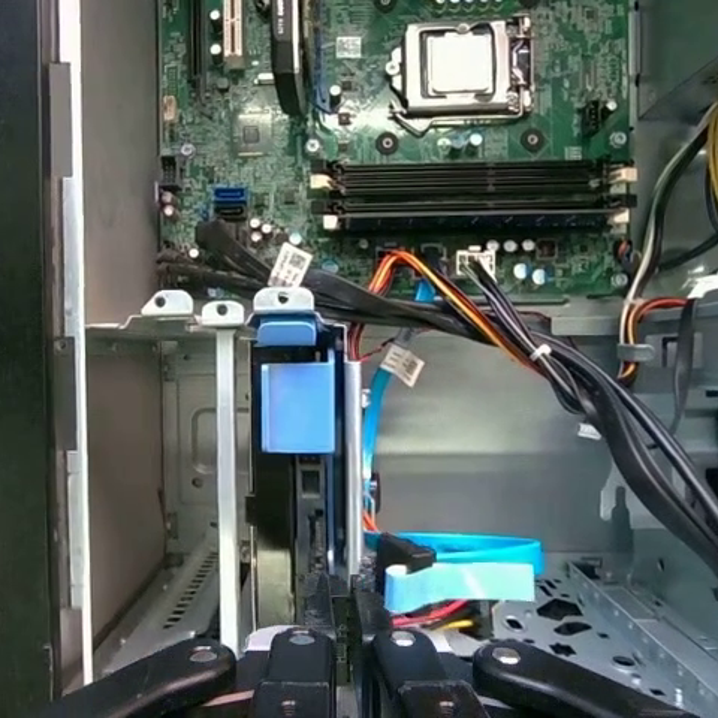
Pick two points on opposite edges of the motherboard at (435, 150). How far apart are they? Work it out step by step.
Physical span ≈ 24.4 cm
Edge pixels: (162, 150), (631, 150)
Apparent span = 631 − 162 = 469 px
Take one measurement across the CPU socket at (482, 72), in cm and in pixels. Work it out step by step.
Physical span ≈ 7.2 cm
Edge pixels: (391, 80), (532, 69)
Apparent span = √((532 − 391)² + (80 − 69)²) = 141 px
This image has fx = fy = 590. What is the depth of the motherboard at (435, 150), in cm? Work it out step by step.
Depth = focal length × physical span ÷ apparent span = 590 × 24.4 ÷ 469 = 30.7 cm
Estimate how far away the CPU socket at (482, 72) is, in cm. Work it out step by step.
Depth = focal length × physical span ÷ apparent span = 590 × 7.2 ÷ 141 = 30.1 cm
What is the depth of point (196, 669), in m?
0.101
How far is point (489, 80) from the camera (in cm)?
30.1
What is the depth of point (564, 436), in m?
0.323
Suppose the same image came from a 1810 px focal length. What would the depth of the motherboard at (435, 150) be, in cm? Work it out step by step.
Depth = focal length × physical span ÷ apparent span = 1810 × 24.4 ÷ 469 = 94.2 cm
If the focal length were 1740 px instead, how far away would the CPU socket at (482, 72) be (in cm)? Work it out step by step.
Depth = focal length × physical span ÷ apparent span = 1740 × 7.2 ÷ 141 = 88.9 cm
